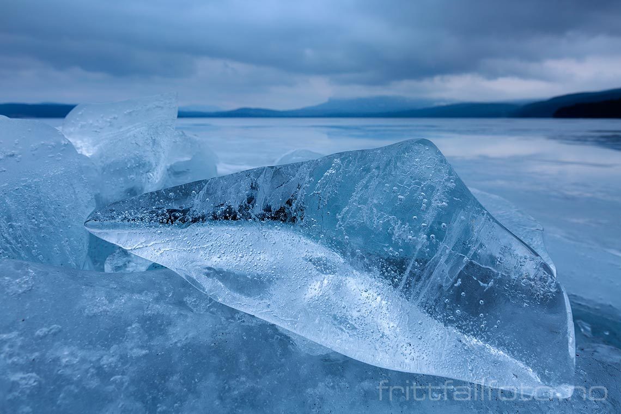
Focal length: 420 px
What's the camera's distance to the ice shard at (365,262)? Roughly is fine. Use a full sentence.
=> The ice shard at (365,262) has a depth from the camera of 496 millimeters.
